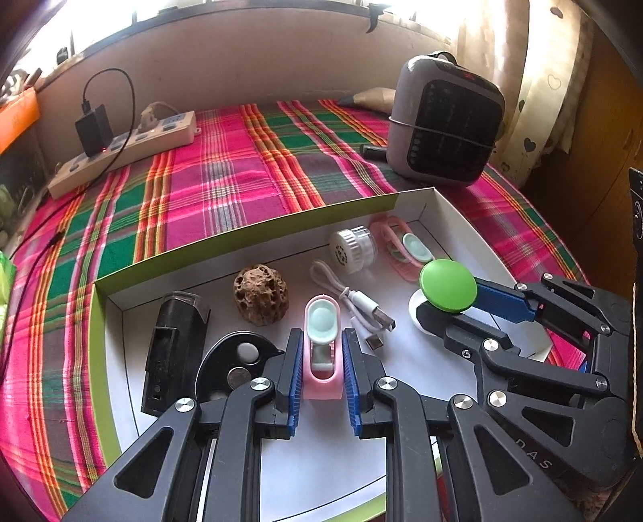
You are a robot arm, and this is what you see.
The z-distance from the camera to the point at (155, 367) is 9.1 centimeters.
Seen from the camera, the point at (287, 470) lies at a depth of 9.0 centimeters.
The segment joining the point at (503, 214) and the point at (486, 380) has a length of 24.8 centimeters.
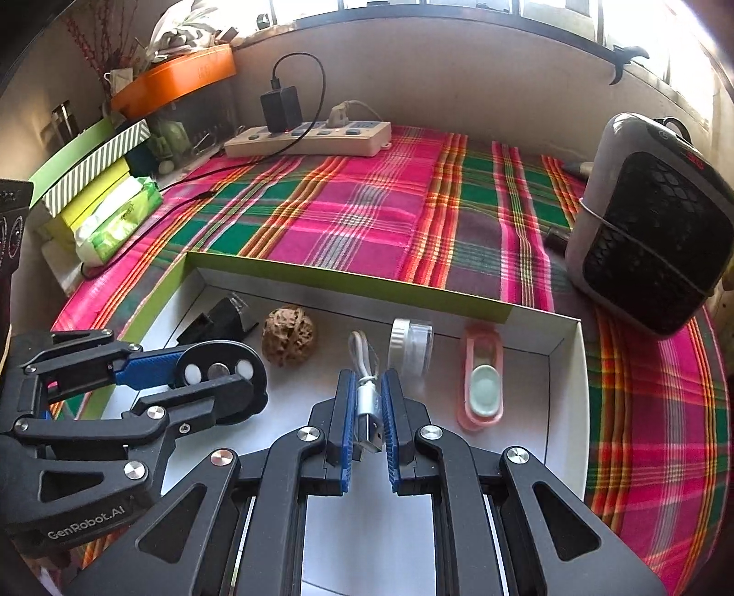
The z-distance from the camera to the point at (334, 115) is 31.0 centimeters.
Seen from the camera, the point at (245, 431) lies at a depth of 12.5 centimeters.
The segment joining the point at (334, 115) and the point at (592, 225) has a length of 32.9 centimeters.
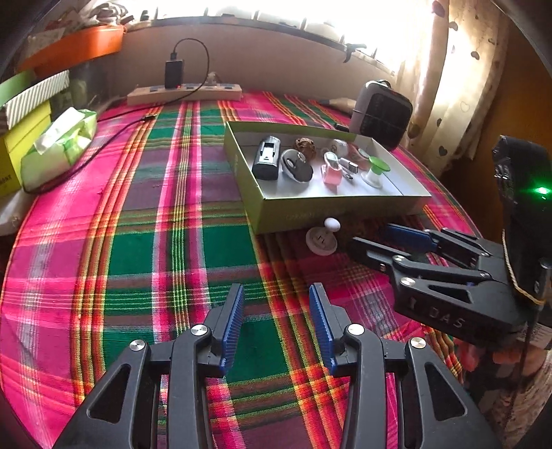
The z-distance from the camera to the point at (150, 335) is 10.1 centimeters.
Seen from the camera, the point at (420, 268) lies at a depth of 10.2 centimeters.
The segment joining the point at (347, 62) and the point at (216, 225) has a length of 69.1 centimeters.
